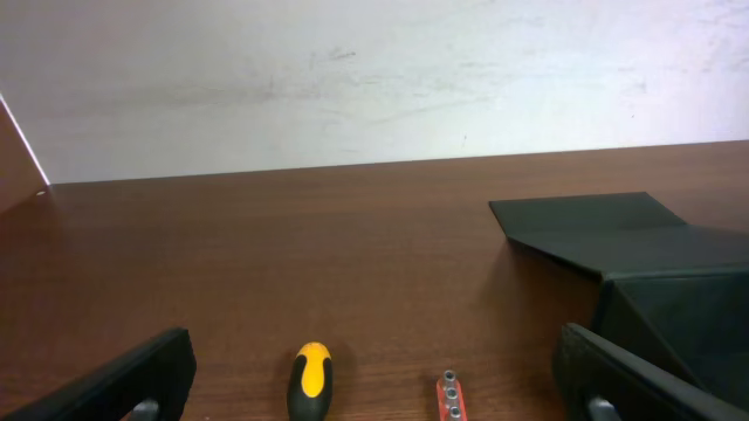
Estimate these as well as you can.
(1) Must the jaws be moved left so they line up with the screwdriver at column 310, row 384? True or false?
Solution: True.
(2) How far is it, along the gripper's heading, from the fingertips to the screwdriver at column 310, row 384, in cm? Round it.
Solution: 10
